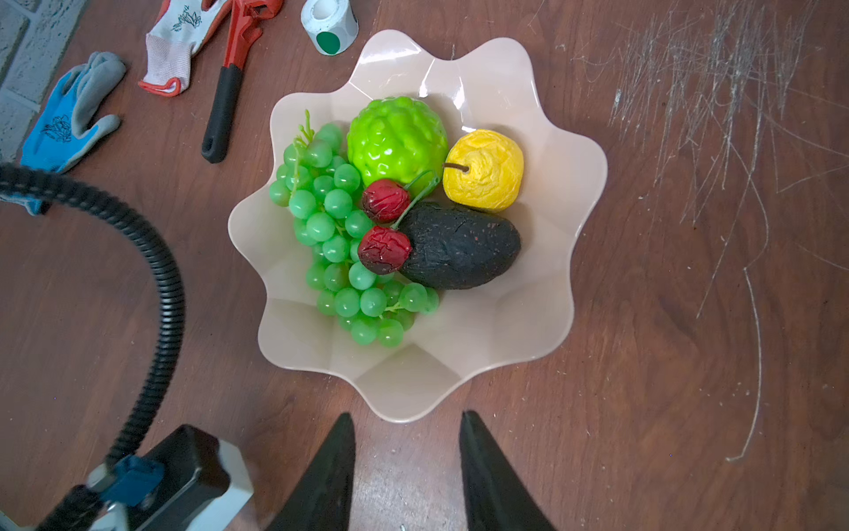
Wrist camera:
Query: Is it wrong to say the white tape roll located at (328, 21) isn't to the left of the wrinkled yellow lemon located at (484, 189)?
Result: yes
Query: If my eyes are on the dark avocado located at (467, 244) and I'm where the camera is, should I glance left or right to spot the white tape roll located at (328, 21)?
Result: left
